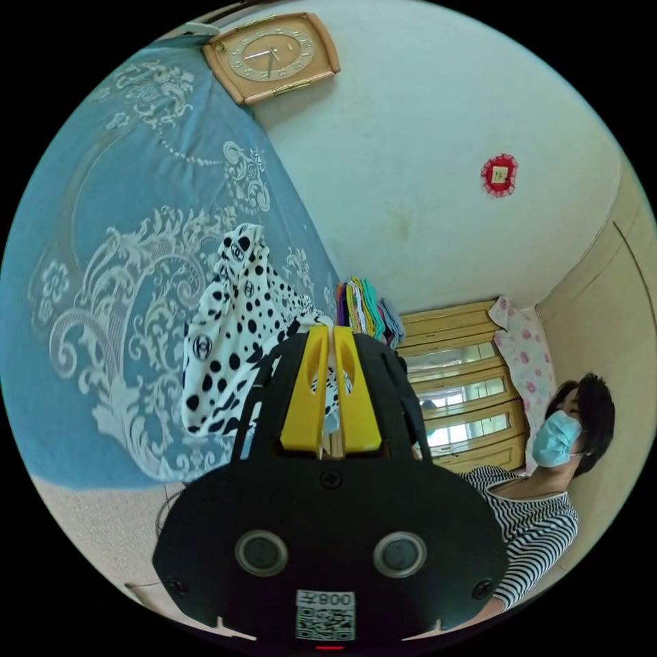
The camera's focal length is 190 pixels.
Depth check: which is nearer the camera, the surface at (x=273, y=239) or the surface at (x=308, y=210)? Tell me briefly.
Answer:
The surface at (x=273, y=239) is in front.
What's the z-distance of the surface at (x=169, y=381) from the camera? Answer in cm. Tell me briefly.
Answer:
21.5 centimetres, roughly.
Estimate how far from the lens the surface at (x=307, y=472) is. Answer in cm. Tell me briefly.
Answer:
The surface at (x=307, y=472) sits about 4.9 centimetres away.
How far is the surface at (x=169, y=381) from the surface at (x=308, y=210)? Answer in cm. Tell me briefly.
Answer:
About 106.7 centimetres, straight-line.
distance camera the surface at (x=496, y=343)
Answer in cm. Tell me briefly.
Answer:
Roughly 173.5 centimetres from the viewpoint.
